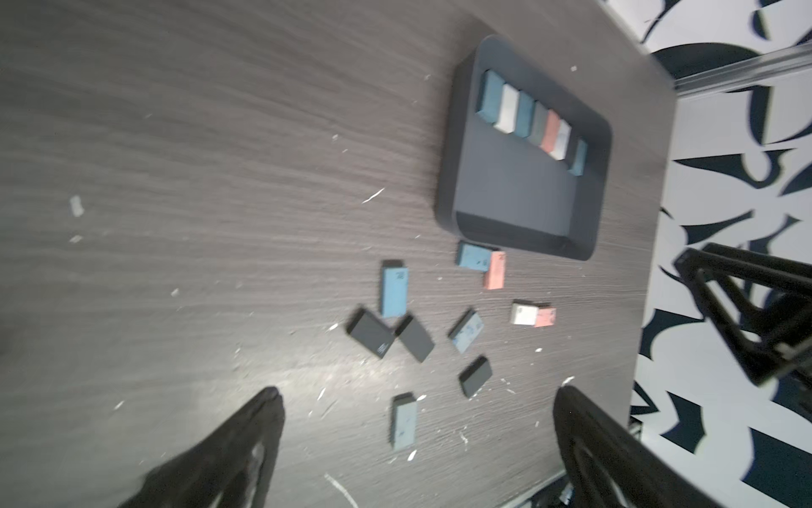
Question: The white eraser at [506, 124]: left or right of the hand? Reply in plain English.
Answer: I'm going with right.

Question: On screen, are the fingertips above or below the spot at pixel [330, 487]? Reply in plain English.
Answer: The fingertips appear above the spot at pixel [330, 487] in the photo.

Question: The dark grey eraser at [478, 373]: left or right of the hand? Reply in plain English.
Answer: I'm going with right.

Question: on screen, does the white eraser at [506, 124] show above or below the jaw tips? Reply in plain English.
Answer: In the picture, the white eraser at [506, 124] is above the jaw tips.

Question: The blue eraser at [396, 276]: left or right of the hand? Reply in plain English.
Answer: I'm going with left.

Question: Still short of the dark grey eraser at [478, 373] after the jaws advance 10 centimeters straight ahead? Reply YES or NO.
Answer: YES.

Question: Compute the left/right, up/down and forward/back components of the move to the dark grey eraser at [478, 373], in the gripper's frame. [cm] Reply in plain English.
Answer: It's 8.0 centimeters right, 20.2 centimeters down and 18.2 centimeters forward.

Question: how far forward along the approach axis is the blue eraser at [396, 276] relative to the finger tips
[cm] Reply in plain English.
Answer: That'd be 17.0 centimeters.

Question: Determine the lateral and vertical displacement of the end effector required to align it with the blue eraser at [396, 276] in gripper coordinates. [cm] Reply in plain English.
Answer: The sideways and vertical offset from the gripper's axis to the blue eraser at [396, 276] is 1.6 centimeters left and 6.2 centimeters down.

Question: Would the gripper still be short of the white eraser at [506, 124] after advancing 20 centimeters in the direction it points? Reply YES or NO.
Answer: YES.

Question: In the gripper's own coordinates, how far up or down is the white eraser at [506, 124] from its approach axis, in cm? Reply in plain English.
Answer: Approximately 5.6 centimeters up.

